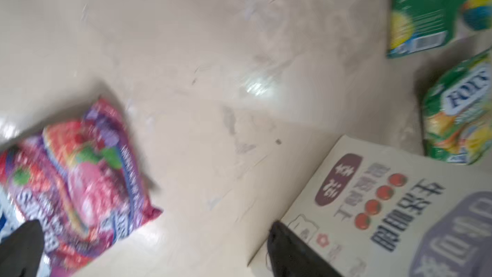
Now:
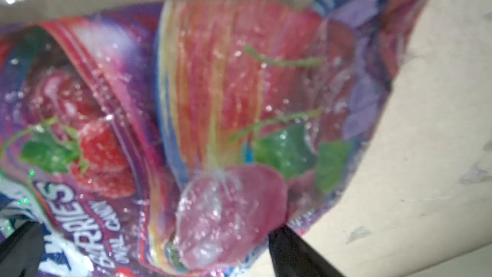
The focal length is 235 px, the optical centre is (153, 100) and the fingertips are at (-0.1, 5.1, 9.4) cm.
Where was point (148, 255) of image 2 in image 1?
[69, 224]
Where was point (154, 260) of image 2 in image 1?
[72, 226]
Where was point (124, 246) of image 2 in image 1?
[58, 222]
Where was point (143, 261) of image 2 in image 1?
[69, 230]
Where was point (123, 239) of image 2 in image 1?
[56, 217]
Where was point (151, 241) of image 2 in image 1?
[67, 212]
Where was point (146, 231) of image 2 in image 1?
[64, 206]
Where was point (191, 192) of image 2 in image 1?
[70, 181]
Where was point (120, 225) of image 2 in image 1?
[53, 208]
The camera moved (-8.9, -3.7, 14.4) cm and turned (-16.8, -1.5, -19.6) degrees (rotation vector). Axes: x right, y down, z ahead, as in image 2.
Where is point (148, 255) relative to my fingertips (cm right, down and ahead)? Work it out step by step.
Match in image 1: (69, 224)
Lens distortion: small
With the camera's turn undone = (69, 224) rotated by (16.8, 1.5, 19.6) degrees = (60, 116)
Disparity in y = 116 - 255 = -139 px
Pixels from centre = 116 - 100 = 16 px
Depth = (focal length · move down - pixels from centre · move ahead) / disparity = (235 · (-3.7) - 16 · 14.4) / (-139) = (-869.5 - 230.4) / (-139) = -1099.9 / (-139) = 7.9 cm
Right of the camera ≈ -0.2 cm
Down from the camera ≈ 4.9 cm
From the fingertips = (right, down, depth) - fingertips = (-0.2, 4.9, 7.9) - (-0.1, 5.1, 9.4) = (-0.1, -0.2, -1.5) cm
Between the fingers? yes
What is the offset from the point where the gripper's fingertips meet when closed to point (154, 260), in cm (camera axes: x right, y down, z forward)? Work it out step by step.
Match in image 1: (72, 226)
Lens distortion: small
With the camera's turn undone = (72, 226) rotated by (16.8, 1.5, 19.6) degrees = (62, 119)
Disparity in y = 119 - 260 = -141 px
Pixels from centre = 119 - 100 = 19 px
Depth = (focal length · move down - pixels from centre · move ahead) / disparity = (235 · (-3.7) - 19 · 14.4) / (-141) = (-869.5 - 273.6) / (-141) = -1143.1 / (-141) = 8.1 cm
Right of the camera ≈ 0.0 cm
Down from the camera ≈ 5.2 cm
From the fingertips = (right, down, depth) - fingertips = (0.0, 5.2, 8.1) - (-0.1, 5.1, 9.4) = (0.1, 0.1, -1.3) cm
Between the fingers? yes
